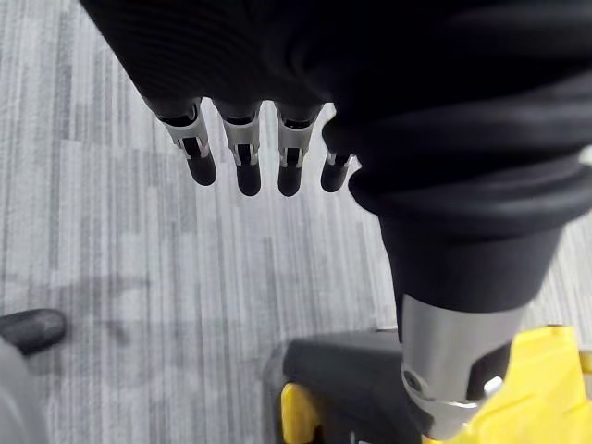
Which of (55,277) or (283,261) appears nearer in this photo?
(55,277)

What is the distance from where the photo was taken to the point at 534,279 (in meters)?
0.06

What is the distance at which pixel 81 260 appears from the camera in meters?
0.49

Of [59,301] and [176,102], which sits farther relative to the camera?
[59,301]

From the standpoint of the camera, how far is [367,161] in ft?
0.21

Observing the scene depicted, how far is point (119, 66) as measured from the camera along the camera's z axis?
573 millimetres

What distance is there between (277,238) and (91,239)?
353 mm

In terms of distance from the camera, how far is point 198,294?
56.2 cm

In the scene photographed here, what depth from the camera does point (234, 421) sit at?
1.819 ft

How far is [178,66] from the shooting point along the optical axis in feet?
0.26

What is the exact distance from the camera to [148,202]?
0.55 m

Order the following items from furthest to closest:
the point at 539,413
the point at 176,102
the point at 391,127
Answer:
the point at 539,413, the point at 176,102, the point at 391,127

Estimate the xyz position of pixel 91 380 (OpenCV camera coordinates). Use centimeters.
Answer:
(-35.2, 25.1, 46.6)

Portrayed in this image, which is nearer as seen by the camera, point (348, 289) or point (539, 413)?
point (539, 413)

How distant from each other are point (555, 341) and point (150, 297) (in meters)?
0.62

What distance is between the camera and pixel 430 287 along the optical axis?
0.219 feet

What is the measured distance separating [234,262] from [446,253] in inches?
22.67

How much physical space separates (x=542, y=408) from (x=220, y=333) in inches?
19.90

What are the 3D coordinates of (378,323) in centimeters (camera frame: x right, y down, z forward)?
(20.6, 25.3, 76.3)

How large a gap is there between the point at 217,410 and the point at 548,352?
1.779ft

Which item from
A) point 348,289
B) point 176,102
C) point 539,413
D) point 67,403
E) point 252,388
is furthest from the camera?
point 348,289

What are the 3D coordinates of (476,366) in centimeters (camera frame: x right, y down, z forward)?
(5.2, 4.1, 8.3)

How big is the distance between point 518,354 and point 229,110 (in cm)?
37.2
